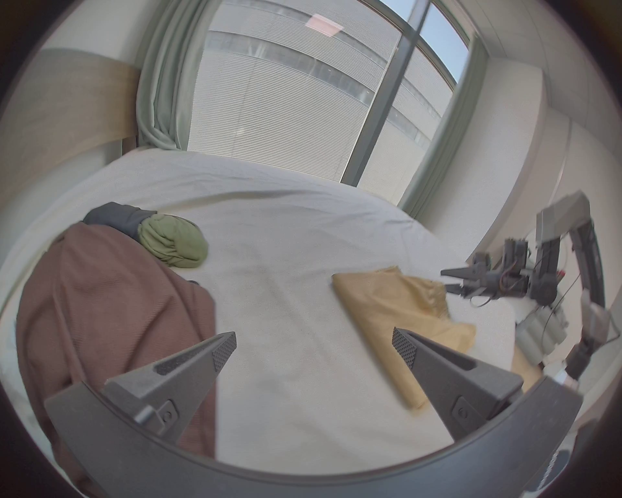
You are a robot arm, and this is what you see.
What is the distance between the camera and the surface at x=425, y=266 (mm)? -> Roughly 529 mm
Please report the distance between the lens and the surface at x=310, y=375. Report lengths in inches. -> Roughly 6.8 in
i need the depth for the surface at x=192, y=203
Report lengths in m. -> Roughly 0.357 m
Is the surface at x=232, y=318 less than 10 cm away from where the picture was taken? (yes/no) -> No
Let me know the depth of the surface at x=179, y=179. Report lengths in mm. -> Roughly 444 mm
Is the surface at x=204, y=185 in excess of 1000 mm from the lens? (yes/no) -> No
